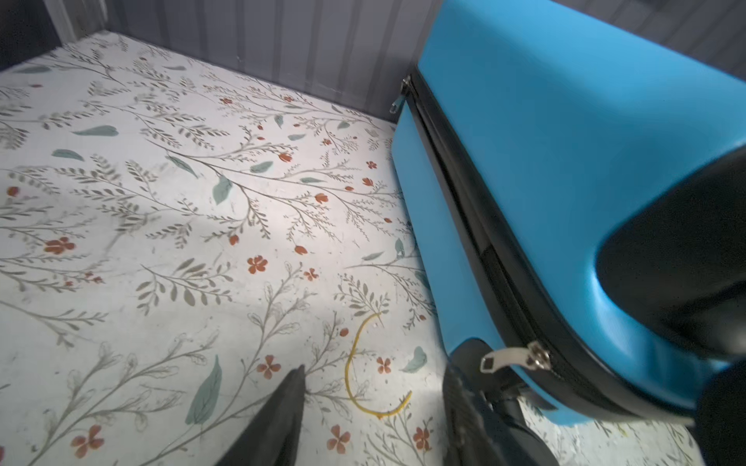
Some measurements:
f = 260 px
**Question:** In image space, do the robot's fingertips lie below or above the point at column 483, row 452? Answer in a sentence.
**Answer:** The robot's fingertips appear above the point at column 483, row 452 in the picture.

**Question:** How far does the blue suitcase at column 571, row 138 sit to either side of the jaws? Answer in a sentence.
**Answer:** The left-right offset of the blue suitcase with respect to the end effector is 0.097 m right.

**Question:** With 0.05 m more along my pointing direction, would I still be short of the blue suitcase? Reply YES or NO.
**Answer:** YES

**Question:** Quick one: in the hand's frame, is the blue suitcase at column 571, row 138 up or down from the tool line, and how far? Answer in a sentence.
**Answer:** For the arm to point straight at the blue suitcase at column 571, row 138, its up/down shift in the gripper's own frame is 0.070 m up.

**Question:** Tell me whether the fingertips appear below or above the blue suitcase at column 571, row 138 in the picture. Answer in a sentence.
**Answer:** The fingertips appear below the blue suitcase at column 571, row 138 in the picture.

